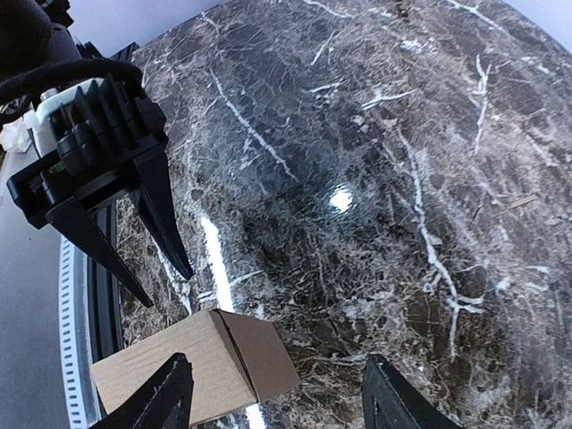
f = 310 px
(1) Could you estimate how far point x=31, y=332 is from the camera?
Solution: 34.4 cm from the camera.
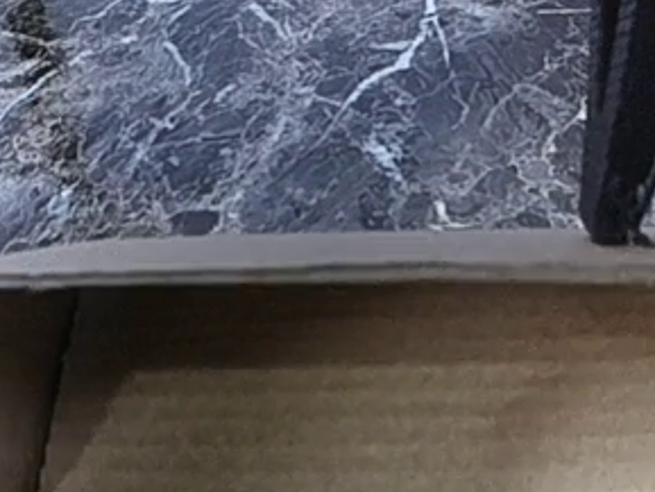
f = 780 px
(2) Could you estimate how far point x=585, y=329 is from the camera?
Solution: 10.3 cm from the camera.
